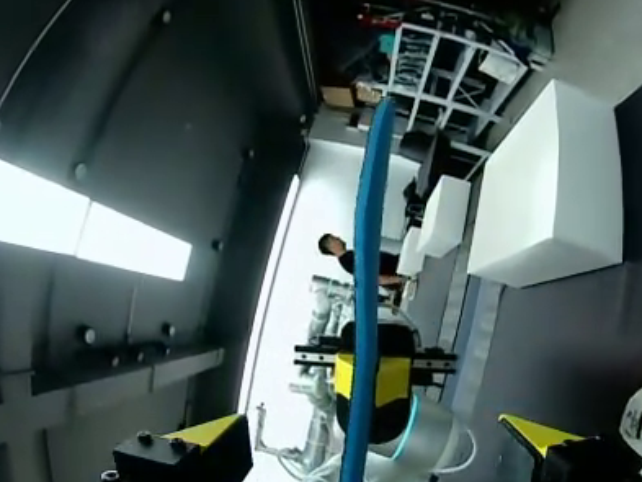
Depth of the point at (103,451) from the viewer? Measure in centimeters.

260.5

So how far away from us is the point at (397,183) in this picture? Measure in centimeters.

503.5

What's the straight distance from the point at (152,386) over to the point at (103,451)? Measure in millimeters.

1017

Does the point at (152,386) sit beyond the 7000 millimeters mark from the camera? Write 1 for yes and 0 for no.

0

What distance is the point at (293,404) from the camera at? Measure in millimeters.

4542

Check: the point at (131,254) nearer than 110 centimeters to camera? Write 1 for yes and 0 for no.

0

